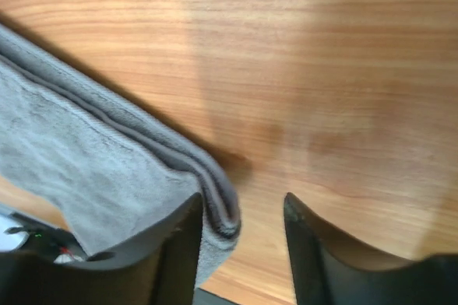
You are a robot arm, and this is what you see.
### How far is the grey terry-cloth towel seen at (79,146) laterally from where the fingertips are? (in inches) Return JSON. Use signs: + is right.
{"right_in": -4.3}

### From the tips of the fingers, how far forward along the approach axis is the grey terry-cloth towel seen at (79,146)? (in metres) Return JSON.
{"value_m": 0.054}

